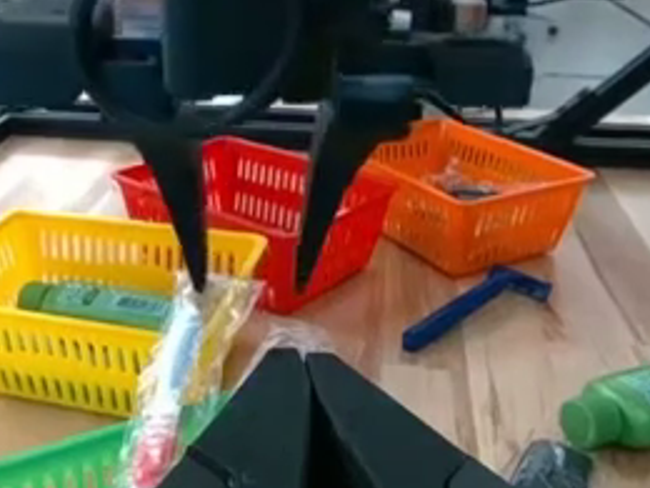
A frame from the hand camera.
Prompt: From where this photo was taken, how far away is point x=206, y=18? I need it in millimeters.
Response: Maybe 225 mm.

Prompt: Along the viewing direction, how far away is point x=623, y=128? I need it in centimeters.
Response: Point x=623, y=128 sits about 78.3 cm away.

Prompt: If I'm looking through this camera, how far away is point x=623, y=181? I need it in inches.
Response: The camera is 28.2 in from point x=623, y=181.

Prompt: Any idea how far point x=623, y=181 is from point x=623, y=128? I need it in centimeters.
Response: My estimate is 8.8 cm.

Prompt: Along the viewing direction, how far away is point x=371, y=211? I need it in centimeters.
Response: I'd say 50.9 cm.

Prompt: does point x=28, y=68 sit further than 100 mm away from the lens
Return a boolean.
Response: true

